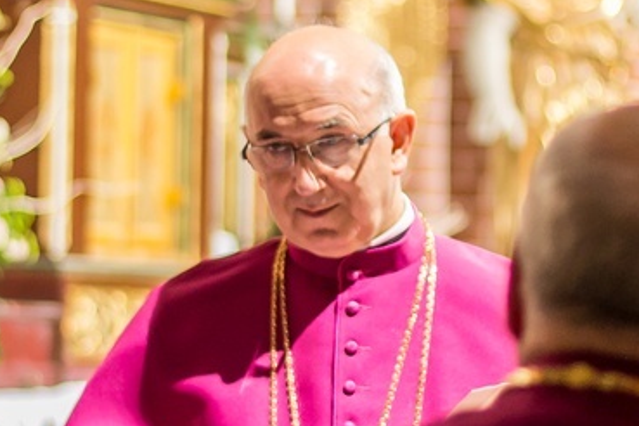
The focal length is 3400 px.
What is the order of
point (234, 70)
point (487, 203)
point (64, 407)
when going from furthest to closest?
point (487, 203), point (234, 70), point (64, 407)

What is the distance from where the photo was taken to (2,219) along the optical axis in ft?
30.6

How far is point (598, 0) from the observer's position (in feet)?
50.2

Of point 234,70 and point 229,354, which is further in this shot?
point 234,70

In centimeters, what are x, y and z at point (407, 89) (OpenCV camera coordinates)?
(41, -57, 1571)

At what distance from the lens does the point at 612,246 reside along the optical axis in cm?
314

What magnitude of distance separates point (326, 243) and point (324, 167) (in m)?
0.18

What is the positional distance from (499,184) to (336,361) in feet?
33.9

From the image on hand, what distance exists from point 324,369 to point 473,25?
10.1 meters

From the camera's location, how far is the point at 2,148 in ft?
31.1

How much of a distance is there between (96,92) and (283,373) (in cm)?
464

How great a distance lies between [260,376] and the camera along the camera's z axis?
5858mm

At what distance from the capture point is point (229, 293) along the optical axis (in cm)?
594

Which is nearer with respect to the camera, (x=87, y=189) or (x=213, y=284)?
(x=213, y=284)

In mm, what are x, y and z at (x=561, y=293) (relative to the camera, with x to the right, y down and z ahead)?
(229, 76, 3217)

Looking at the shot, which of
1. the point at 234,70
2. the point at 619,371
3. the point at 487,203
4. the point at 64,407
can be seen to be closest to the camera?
the point at 619,371

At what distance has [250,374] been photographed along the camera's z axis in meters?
5.85

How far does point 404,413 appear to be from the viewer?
582 centimetres

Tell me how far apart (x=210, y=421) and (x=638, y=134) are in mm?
2640

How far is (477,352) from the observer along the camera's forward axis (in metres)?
5.91

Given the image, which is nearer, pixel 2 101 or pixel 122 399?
pixel 122 399

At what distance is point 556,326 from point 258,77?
8.17ft

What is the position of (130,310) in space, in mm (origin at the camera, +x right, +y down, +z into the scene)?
(-580, 301, 10453)
